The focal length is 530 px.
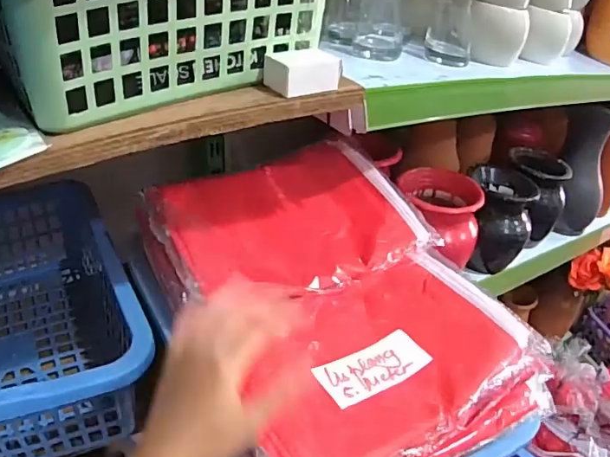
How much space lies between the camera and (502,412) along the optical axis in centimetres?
41.1

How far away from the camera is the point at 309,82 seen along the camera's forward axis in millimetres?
421

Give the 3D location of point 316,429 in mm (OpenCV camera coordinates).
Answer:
(9, 141, 354)

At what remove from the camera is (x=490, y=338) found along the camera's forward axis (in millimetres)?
457

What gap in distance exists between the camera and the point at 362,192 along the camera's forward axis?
580mm

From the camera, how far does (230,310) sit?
373 mm

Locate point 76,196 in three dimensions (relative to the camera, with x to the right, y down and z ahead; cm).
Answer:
(-33.7, -5.4, 73.9)

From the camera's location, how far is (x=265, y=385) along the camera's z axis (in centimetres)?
33.9

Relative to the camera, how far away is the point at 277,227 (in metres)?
0.552

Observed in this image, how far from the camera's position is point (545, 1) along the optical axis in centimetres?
64.7

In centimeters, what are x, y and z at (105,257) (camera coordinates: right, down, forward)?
(-23.0, 3.1, 58.5)

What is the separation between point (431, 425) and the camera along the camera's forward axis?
38.0 cm
